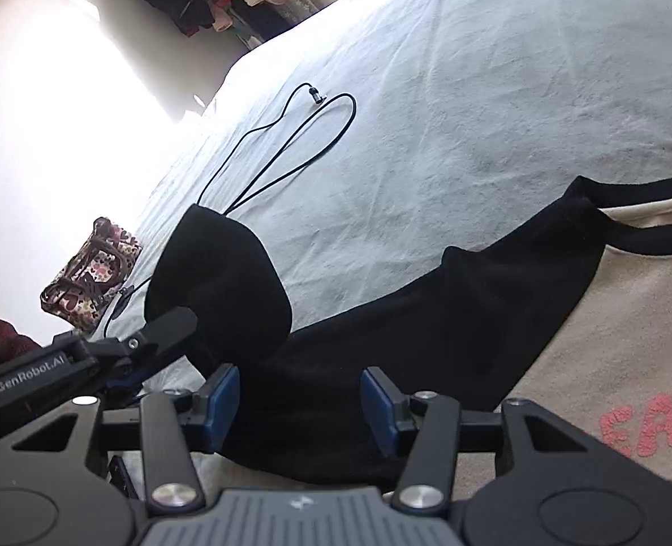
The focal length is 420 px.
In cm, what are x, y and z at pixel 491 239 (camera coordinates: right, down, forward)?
(10.8, -2.3, 27.9)

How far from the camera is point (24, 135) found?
4.506 feet

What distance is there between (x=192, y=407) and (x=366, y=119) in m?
0.483

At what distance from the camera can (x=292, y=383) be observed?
0.977ft

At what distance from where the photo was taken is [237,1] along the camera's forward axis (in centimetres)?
195.4

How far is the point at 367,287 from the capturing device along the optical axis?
33.8cm

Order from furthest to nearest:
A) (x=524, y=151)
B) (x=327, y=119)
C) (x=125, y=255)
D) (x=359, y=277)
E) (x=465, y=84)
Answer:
(x=125, y=255)
(x=327, y=119)
(x=465, y=84)
(x=359, y=277)
(x=524, y=151)

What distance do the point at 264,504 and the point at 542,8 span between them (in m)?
0.550

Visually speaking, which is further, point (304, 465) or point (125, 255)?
point (125, 255)

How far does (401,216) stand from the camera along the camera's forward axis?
36.0 centimetres

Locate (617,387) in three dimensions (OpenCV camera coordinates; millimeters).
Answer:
(139, 55, 167)

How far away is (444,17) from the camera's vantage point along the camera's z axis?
54.6 centimetres

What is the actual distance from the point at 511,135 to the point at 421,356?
0.664 ft

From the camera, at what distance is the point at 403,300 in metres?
0.283

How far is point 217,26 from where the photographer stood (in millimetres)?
1988

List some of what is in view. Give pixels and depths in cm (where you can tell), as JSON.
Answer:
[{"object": "beige sweatshirt", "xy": [646, 350], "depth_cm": 16.5}, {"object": "cuff", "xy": [222, 276]}, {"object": "black sleeve", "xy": [437, 316], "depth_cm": 25.4}]

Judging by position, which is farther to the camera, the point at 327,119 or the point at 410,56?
the point at 327,119

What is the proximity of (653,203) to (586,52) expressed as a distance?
20.2 cm
